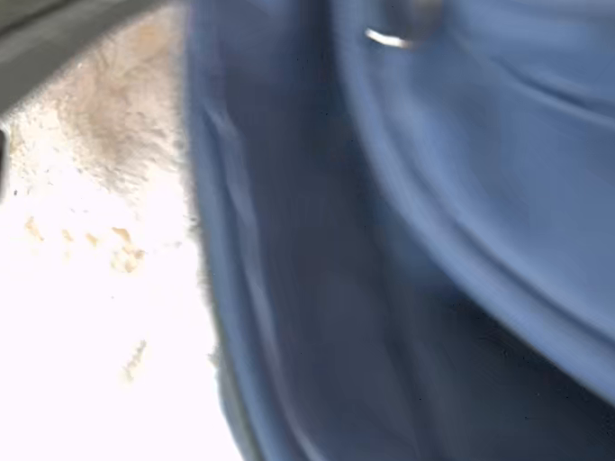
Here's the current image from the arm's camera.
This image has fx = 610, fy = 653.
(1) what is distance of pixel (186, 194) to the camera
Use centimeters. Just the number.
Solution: 17.2
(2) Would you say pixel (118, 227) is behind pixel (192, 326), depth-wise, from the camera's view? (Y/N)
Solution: Y.
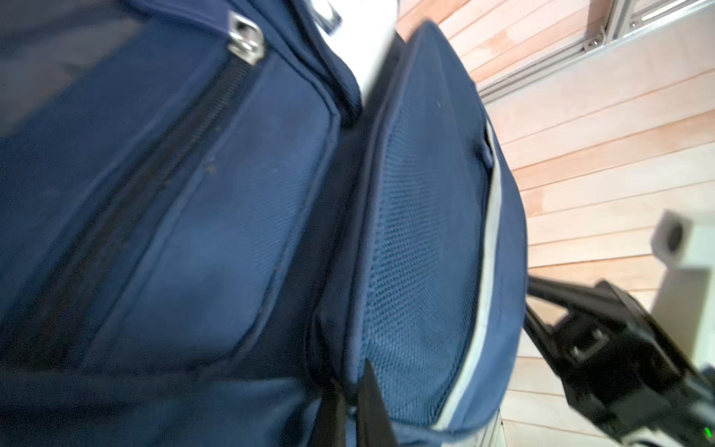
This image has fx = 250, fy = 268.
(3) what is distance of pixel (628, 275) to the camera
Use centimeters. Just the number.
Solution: 53.7
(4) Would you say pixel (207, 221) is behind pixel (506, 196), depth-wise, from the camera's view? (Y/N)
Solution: N.
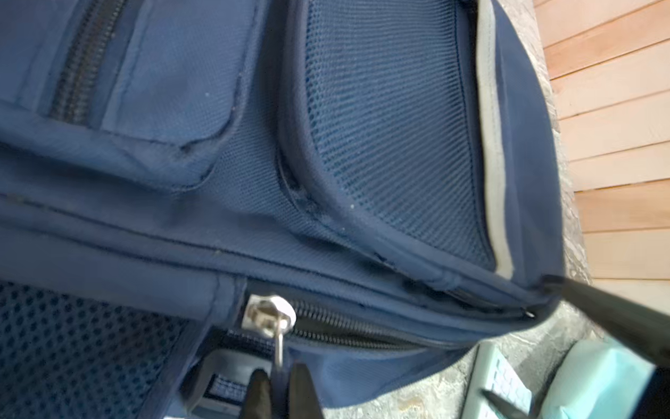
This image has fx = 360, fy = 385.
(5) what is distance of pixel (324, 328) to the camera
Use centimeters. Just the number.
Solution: 10.3
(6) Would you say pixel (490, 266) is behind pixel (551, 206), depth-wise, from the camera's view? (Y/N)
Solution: N.
